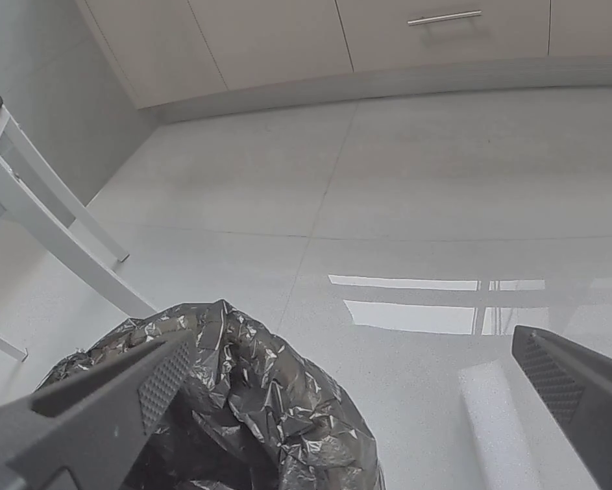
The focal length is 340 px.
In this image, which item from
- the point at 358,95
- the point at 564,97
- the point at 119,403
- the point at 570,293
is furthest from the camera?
the point at 358,95

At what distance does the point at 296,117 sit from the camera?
887mm

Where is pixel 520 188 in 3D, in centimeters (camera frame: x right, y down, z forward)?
(36.9, -8.4, 50.2)

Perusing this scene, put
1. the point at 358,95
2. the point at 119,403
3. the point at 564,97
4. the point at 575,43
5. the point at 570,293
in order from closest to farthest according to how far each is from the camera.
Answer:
the point at 119,403, the point at 570,293, the point at 575,43, the point at 564,97, the point at 358,95

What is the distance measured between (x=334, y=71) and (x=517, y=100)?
1.474 ft

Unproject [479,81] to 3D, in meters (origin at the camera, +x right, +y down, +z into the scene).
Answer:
(0.419, -0.381, 0.672)

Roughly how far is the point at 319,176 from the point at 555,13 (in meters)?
0.601

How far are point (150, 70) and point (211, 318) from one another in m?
0.975

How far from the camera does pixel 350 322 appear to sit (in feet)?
1.570

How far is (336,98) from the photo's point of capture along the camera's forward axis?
0.857m

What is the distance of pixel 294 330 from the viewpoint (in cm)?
50.3

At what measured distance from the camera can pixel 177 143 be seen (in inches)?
39.97

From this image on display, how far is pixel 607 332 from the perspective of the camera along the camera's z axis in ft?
1.076

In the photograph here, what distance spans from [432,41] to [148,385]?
2.458ft

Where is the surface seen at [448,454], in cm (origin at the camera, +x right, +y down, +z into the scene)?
(14.8, 24.1, 33.6)

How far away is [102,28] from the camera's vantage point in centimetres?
81.0

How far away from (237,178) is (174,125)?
0.526 meters

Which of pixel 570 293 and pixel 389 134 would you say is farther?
pixel 389 134

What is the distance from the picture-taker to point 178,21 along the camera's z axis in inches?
28.66

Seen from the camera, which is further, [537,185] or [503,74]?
[503,74]

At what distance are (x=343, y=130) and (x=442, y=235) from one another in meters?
0.395

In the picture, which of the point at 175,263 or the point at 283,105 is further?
the point at 283,105

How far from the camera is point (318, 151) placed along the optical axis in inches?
29.57
